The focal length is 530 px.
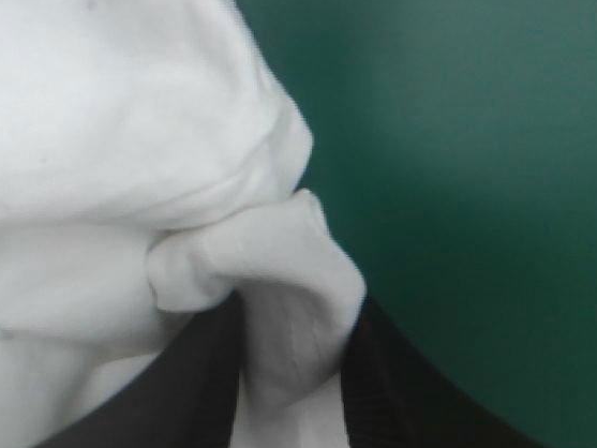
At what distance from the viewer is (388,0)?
0.312 feet

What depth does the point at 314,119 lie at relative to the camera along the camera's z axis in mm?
106

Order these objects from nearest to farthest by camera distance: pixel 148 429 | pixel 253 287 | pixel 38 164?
pixel 148 429, pixel 38 164, pixel 253 287

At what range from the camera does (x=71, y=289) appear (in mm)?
109

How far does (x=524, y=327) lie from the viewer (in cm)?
12.4

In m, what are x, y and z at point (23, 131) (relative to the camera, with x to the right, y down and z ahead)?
(-0.047, -0.016, 0.090)

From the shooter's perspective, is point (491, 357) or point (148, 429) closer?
point (148, 429)

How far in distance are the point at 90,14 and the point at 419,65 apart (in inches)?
2.42

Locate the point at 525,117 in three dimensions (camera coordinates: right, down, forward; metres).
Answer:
(0.044, -0.021, 0.103)

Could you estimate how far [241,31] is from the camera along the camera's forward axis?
98 millimetres

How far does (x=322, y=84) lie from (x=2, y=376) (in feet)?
0.291

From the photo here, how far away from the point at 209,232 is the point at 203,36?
1.49 inches

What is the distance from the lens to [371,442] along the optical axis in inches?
3.70

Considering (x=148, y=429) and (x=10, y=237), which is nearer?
(x=148, y=429)

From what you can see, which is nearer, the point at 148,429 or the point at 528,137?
the point at 148,429

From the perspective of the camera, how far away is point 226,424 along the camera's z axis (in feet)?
0.353

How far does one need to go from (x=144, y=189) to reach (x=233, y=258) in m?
0.022

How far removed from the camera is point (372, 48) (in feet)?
0.324

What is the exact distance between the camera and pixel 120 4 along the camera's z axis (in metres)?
0.094

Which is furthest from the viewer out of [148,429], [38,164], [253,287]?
[253,287]

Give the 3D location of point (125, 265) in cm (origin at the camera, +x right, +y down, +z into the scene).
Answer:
(-3.6, 0.9, 11.2)

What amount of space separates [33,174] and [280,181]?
47 millimetres

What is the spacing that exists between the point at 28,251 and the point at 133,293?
0.073 feet
